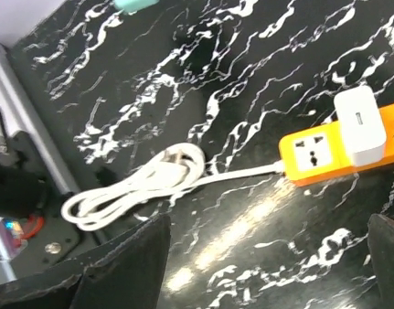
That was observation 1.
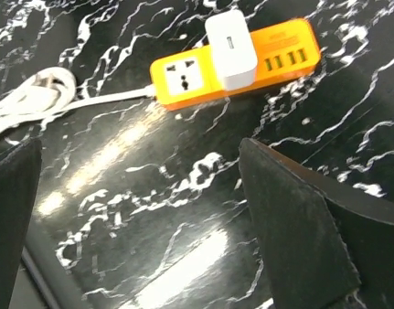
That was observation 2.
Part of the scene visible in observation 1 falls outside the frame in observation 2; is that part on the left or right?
Left
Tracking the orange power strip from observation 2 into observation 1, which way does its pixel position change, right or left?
Right
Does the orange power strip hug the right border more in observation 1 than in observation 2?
Yes
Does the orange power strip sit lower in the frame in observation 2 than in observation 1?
No
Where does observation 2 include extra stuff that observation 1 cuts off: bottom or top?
Bottom
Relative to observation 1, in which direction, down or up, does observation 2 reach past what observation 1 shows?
Down
